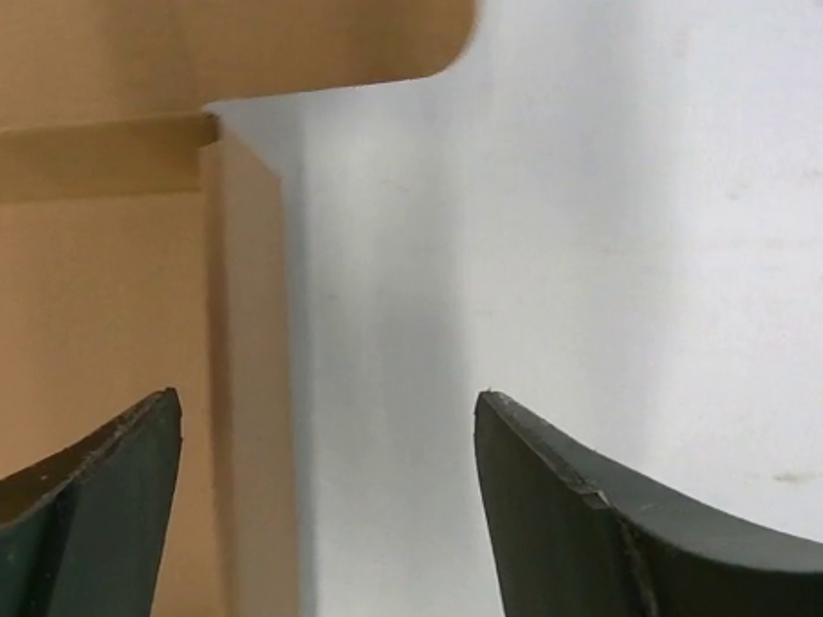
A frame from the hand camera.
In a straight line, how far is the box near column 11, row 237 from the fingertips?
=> approx. 13.0 centimeters
